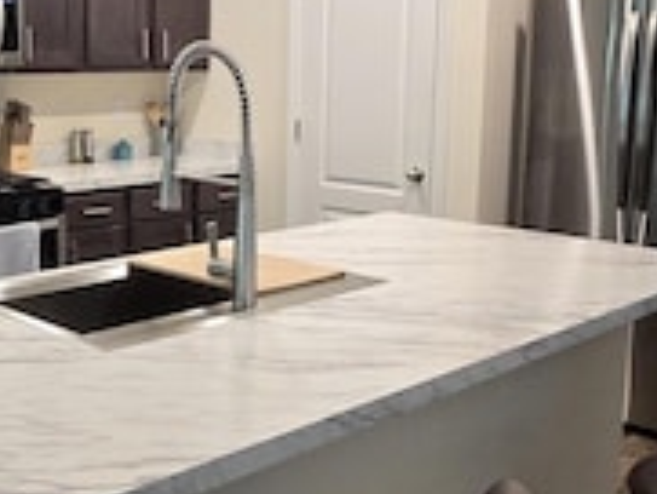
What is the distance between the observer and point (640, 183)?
150 inches

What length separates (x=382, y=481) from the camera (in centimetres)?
199

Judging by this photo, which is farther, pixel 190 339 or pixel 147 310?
pixel 147 310

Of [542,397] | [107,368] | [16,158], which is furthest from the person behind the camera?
[16,158]

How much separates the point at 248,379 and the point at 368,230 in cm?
126

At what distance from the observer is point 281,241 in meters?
2.53

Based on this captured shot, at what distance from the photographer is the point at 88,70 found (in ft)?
14.4

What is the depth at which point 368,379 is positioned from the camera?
5.08ft

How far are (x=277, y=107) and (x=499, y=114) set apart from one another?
109cm

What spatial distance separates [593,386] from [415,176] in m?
1.80

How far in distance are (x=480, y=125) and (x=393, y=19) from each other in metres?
0.58

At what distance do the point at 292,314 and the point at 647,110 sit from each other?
2257mm

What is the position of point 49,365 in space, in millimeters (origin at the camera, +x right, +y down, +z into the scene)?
(-440, 186, 1523)

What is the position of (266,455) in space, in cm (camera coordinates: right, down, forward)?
(-9, 26, 129)

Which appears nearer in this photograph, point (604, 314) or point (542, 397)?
point (604, 314)

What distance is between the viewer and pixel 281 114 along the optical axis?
4747mm

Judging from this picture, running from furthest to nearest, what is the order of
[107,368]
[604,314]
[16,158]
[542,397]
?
[16,158] > [542,397] > [604,314] > [107,368]

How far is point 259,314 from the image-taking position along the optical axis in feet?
6.19

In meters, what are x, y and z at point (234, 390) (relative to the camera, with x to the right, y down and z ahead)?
(-0.14, 0.21, 1.46)

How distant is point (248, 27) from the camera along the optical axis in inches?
187

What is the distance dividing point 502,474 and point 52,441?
4.38 ft

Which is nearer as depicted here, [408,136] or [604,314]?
[604,314]

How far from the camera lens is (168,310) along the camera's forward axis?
2113 millimetres
